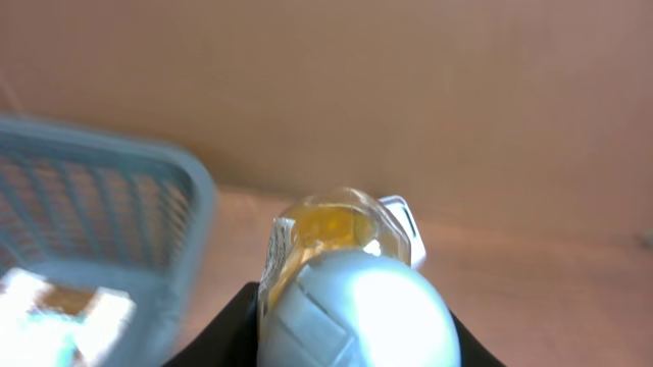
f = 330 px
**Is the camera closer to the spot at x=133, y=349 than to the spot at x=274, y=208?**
Yes.

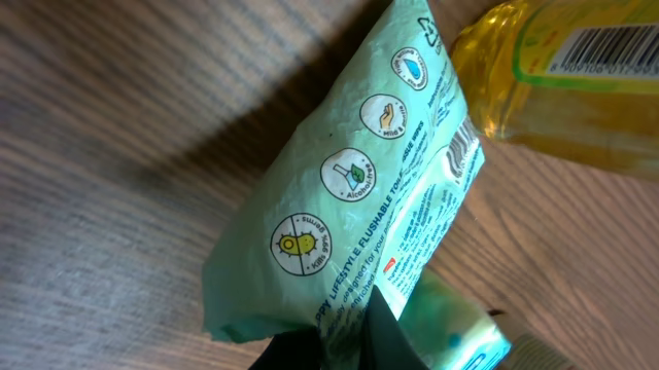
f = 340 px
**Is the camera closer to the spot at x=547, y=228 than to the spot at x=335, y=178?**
No.

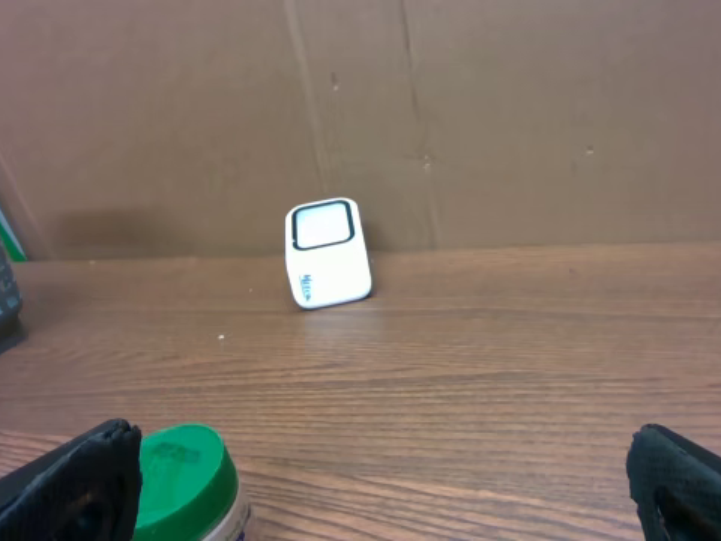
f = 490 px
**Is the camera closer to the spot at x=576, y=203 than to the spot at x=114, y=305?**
Yes.

